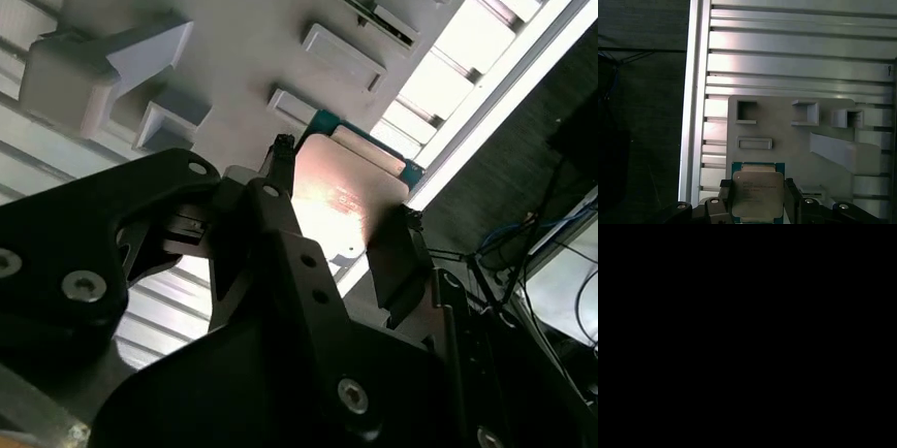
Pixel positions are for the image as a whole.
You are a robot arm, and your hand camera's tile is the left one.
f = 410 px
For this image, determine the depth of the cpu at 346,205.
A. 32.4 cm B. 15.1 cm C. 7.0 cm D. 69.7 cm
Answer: B
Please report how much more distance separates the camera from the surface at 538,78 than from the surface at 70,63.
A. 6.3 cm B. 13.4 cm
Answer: B
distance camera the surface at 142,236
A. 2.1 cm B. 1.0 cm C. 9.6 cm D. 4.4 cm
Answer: C
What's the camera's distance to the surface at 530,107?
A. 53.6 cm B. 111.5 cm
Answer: B
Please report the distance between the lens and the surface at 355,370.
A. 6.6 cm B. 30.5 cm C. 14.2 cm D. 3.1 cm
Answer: A
